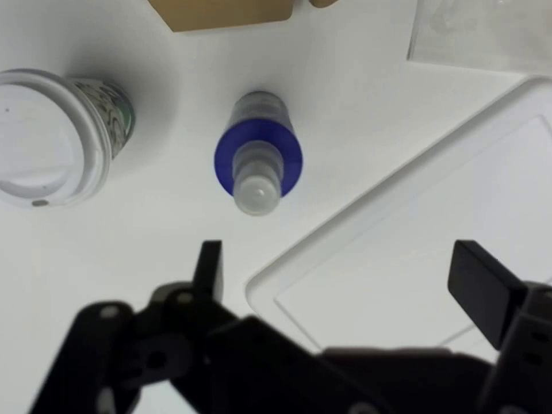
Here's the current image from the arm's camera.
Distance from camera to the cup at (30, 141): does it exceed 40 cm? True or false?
false
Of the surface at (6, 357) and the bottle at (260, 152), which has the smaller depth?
the bottle at (260, 152)
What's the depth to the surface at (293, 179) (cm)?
approximately 24.0 cm
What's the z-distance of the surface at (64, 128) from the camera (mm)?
approximately 235 mm
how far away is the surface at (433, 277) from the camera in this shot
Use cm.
approximately 42.3 cm
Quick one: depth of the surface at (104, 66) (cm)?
approximately 34.4 cm
